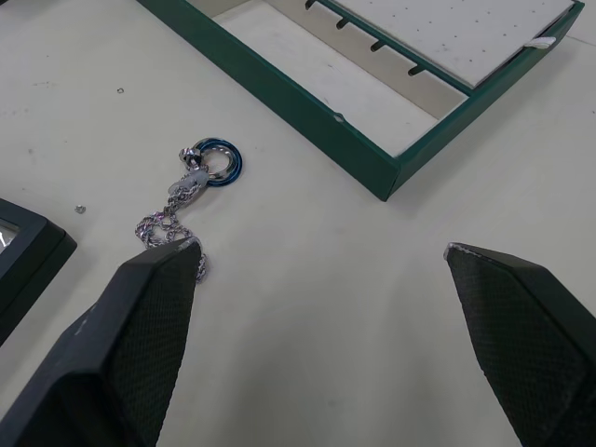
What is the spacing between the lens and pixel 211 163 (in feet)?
0.509

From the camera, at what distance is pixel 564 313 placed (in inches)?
2.52

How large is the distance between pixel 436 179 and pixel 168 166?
115 mm

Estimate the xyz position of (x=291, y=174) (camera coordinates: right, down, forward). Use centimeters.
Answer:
(-0.3, -2.1, 15.5)

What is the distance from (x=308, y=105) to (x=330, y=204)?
0.136 ft

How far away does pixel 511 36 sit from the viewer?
170 mm

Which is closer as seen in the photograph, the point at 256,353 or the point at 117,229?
the point at 256,353

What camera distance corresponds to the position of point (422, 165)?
0.511ft

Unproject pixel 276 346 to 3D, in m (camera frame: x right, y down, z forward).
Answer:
(-0.007, 0.041, 0.121)

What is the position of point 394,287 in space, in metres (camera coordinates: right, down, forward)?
(0.035, 0.023, 0.132)

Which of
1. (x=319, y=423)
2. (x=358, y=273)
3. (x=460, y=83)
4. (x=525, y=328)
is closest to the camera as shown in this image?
(x=525, y=328)

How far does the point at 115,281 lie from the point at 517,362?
0.264 feet

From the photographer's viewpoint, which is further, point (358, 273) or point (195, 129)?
point (195, 129)

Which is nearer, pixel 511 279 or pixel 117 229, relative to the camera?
pixel 511 279

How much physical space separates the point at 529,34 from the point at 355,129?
107 mm

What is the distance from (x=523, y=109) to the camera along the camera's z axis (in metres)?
0.179

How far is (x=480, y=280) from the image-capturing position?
0.085 m

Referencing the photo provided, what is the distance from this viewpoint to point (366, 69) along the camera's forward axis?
7.12 inches

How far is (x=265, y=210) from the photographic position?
14.6cm

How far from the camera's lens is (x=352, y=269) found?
135mm

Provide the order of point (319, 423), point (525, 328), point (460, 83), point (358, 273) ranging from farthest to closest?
1. point (460, 83)
2. point (358, 273)
3. point (319, 423)
4. point (525, 328)

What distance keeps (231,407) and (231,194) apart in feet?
0.258

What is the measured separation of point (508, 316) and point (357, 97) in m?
0.129
